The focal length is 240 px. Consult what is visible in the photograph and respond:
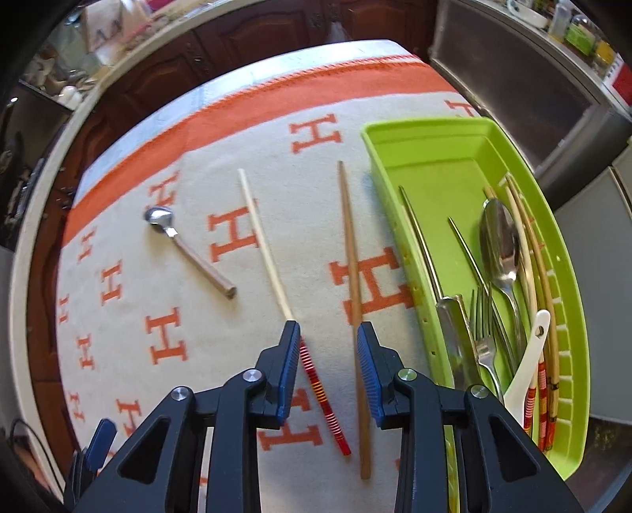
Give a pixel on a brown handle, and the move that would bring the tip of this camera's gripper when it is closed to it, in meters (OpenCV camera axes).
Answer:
(190,253), offset (-0.116, -0.050, 0.051)

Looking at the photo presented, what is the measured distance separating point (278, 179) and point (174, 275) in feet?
0.403

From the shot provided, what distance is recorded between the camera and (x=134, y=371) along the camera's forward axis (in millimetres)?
163

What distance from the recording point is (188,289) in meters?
0.175

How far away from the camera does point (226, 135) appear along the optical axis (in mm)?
219

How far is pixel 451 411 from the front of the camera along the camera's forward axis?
0.068m

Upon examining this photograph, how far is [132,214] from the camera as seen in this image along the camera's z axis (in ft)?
0.695

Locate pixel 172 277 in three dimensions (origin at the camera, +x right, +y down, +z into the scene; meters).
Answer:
(-0.134, 0.007, 0.181)

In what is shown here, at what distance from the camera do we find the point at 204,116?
0.240m

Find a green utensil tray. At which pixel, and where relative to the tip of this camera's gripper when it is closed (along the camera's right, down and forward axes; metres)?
(395, 174), offset (0.053, -0.111, 0.045)

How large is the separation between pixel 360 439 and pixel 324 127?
0.852 feet

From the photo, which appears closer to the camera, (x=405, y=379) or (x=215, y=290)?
(x=405, y=379)

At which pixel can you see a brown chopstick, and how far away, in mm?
(352, 276), 161 mm

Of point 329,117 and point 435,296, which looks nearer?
point 435,296

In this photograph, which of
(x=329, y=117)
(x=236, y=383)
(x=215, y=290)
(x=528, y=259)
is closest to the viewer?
(x=236, y=383)

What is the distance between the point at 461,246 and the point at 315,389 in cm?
14.3

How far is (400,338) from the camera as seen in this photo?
0.148 metres

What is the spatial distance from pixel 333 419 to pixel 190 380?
0.114m

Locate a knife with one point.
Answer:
(427, 261)

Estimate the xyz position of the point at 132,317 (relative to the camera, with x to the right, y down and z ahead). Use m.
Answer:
(-0.190, 0.047, 0.177)

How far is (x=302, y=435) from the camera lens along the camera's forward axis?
5.42 inches
